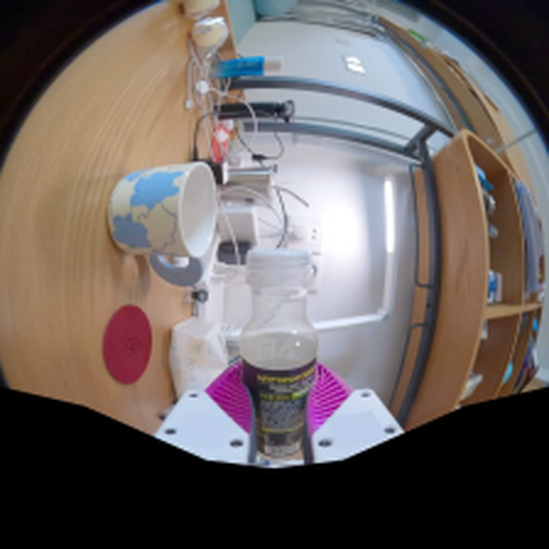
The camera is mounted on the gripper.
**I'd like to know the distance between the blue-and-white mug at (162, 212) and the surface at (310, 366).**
5.3 inches

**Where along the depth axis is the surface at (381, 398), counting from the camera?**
20.0 inches

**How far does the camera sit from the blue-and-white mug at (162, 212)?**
5.2 inches

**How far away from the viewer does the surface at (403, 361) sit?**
15.4 inches

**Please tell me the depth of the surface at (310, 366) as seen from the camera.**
3.9 inches

